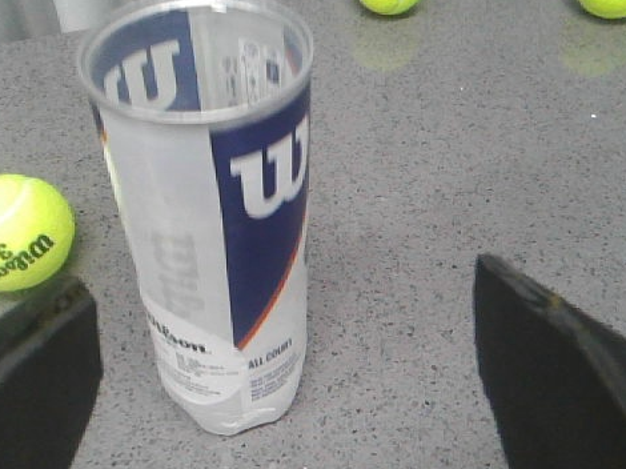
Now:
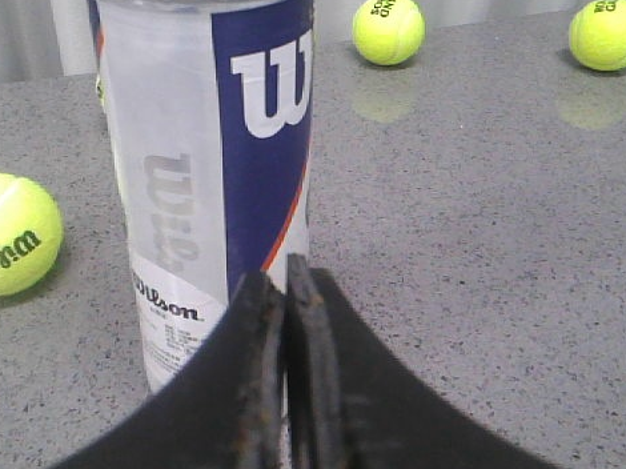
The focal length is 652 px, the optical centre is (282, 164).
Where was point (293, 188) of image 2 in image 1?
[292, 247]
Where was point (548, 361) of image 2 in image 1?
hidden
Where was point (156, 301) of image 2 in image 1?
[167, 334]
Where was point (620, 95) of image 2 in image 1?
[622, 48]
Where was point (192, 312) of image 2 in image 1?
[200, 347]
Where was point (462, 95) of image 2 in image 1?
[464, 50]
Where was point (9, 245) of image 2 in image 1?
[25, 250]
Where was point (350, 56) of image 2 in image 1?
[352, 3]
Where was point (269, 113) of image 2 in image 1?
[267, 196]
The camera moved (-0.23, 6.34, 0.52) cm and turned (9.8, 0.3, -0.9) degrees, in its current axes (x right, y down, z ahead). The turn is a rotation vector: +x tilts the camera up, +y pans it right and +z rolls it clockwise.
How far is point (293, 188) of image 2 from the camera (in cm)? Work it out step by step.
Match in image 1: (292, 247)
Lens distortion: small
With the camera's turn undone = (292, 247) rotated by (-9.8, -0.3, 0.9) degrees = (287, 364)
Parallax in y = 364 - 188 = 176 px
Pixels from centre = 364 - 164 = 200 px
Depth = (focal length × move down - pixels from centre × move ahead) / parallax = (652 × 6.34 - 200 × 0.52) / 176 = (4133.68 - 104) / 176 = 4029.68 / 176 = 22.9 cm
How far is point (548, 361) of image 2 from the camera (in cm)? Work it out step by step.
Match in image 1: hidden, so can't triangulate
Depth ≈ 33.2 cm
